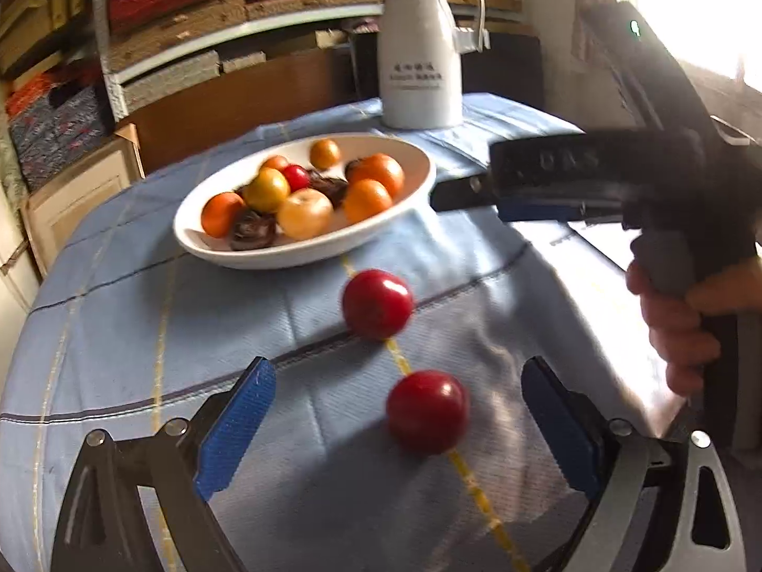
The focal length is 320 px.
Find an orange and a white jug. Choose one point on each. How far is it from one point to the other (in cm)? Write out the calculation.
Orange: at (366, 198), depth ≈ 23.5 cm
White jug: at (421, 42), depth ≈ 39.8 cm
Gap across the image ≈ 30.1 cm
Depth gap = 39.8 − 23.5 = 16.3 cm
Distance = √(gap across the image² + depth gap²) = √(30.1² + 16.3²) = 34.2 cm
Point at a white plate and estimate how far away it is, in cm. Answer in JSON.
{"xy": [287, 253], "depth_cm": 19.8}
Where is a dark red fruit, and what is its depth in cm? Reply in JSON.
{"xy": [427, 407], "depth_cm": 12.2}
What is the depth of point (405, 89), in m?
0.447
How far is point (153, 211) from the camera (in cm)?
36.1
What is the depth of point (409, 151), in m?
0.330
